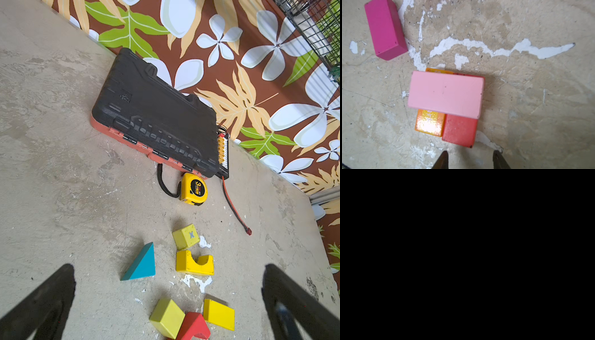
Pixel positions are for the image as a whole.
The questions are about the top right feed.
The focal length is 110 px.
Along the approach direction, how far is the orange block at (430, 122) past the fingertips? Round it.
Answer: About 2 cm
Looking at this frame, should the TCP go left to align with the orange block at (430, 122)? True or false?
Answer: True
